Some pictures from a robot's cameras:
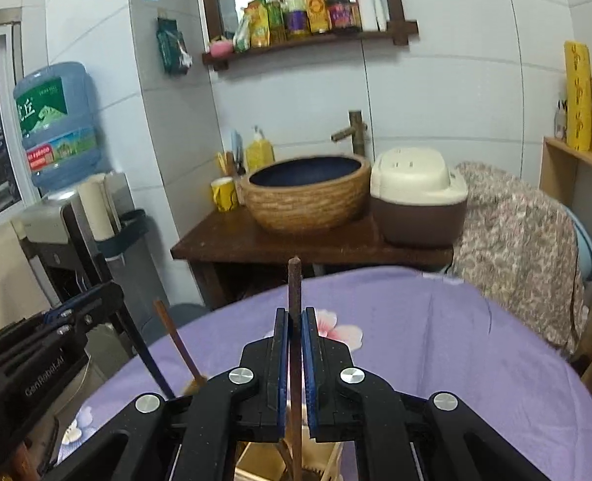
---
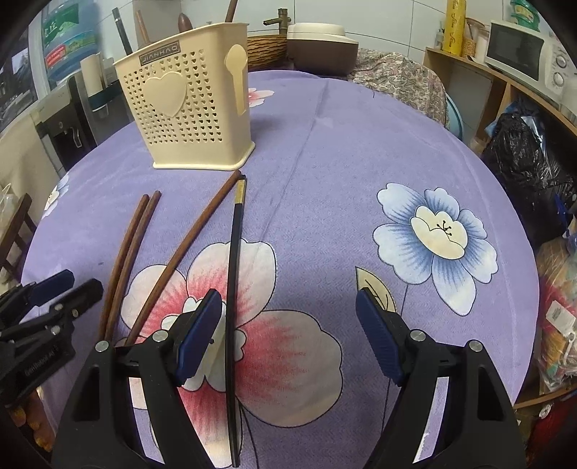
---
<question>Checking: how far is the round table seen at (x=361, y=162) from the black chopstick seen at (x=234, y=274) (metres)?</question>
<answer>Best guess: 0.180 meters.</answer>
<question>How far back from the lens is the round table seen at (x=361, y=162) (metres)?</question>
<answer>That's 0.231 meters.</answer>
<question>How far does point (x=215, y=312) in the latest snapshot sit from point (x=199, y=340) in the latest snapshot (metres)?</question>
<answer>Straight line: 0.024 meters.</answer>
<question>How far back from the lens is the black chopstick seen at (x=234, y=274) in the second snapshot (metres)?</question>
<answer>The depth is 0.150 meters.</answer>
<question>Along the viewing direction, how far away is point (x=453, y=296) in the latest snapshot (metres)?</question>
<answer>Point (x=453, y=296) in the latest snapshot sits about 0.131 meters away.</answer>
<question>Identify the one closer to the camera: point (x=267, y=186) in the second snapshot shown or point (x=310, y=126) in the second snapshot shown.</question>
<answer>Looks like point (x=267, y=186) in the second snapshot shown.</answer>
